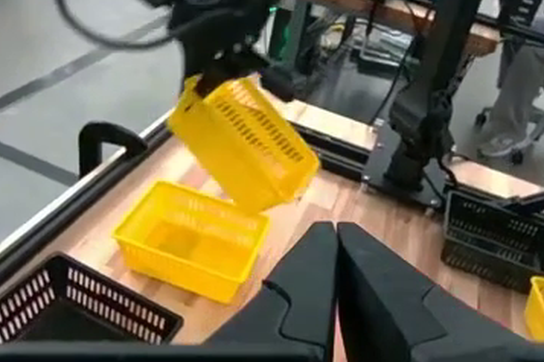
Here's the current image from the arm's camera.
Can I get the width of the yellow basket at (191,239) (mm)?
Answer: 155 millimetres
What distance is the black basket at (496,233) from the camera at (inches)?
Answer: 28.9 inches
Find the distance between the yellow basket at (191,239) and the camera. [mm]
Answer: 606 millimetres
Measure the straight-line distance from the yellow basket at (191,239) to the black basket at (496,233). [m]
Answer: 0.446 metres
